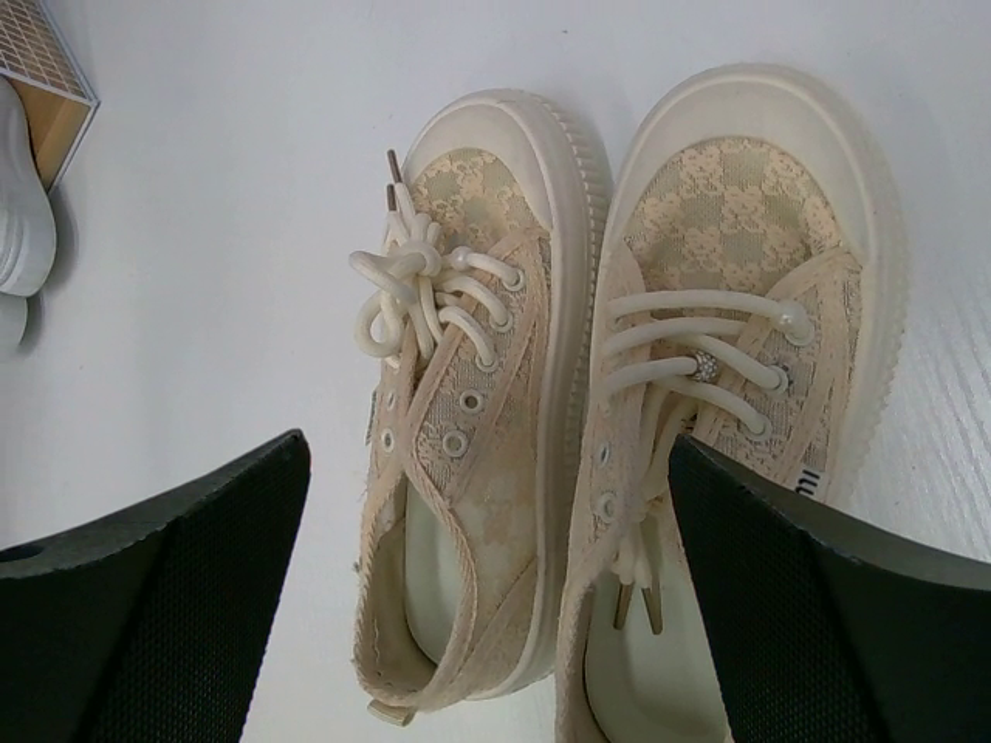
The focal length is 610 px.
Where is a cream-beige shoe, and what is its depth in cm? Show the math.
Pixel: (476, 321)
Edges: (425, 709), (495, 92)
Size in the image = sqrt((495 - 425)^2 + (709 - 92)^2) = 621 px
Physical size: about 22.1 cm
Depth = focal length * physical size / size in the image = 610 * 22.1 / 621 = 21.7 cm
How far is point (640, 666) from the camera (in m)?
0.204
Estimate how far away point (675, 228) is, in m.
0.198
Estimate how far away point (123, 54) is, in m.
0.455
